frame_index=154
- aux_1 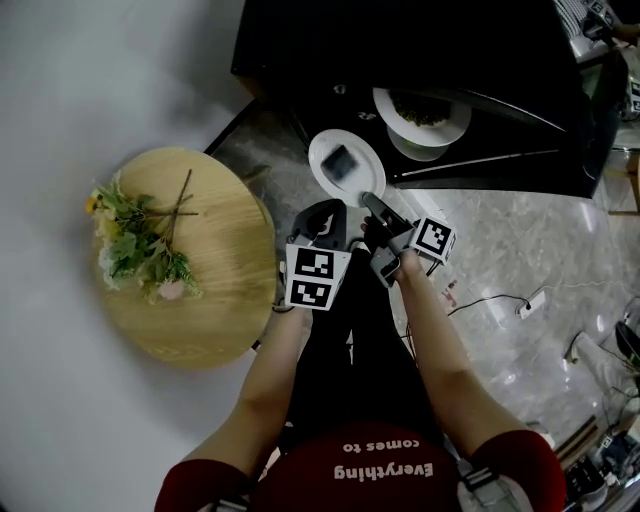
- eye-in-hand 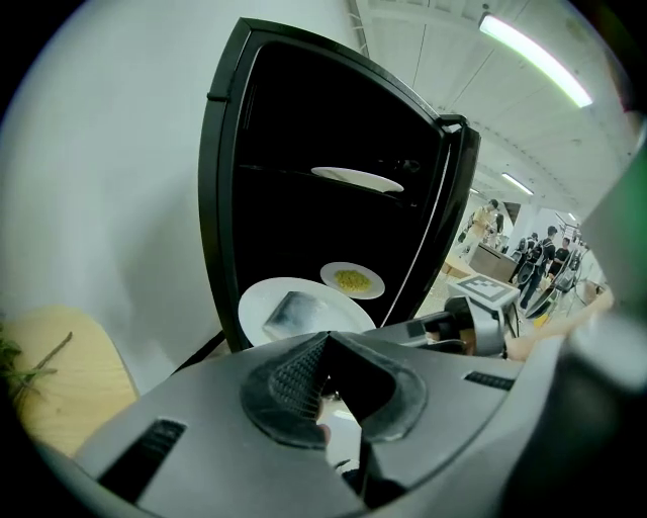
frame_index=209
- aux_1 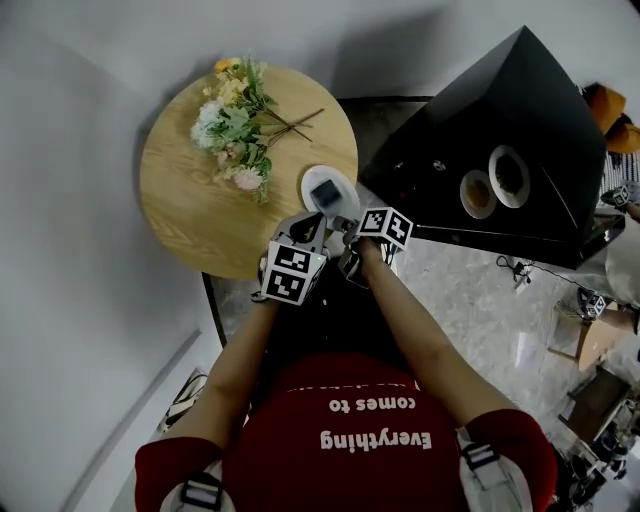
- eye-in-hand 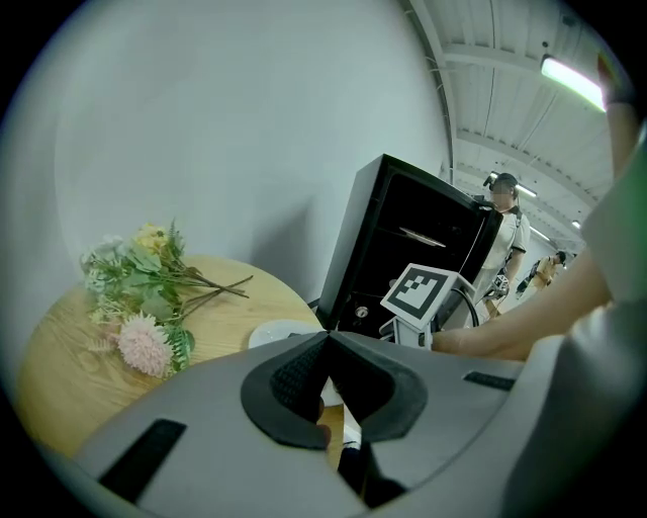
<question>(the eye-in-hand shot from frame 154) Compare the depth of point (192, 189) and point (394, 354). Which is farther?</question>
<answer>It's point (192, 189).</answer>
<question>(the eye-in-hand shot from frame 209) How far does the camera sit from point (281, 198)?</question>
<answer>I'd estimate 61.3 centimetres.</answer>
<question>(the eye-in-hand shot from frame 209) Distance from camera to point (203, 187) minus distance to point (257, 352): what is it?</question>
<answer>The gap is 31.4 centimetres.</answer>
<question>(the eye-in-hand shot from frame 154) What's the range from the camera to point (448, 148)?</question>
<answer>Point (448, 148) sits about 20.3 centimetres away.</answer>
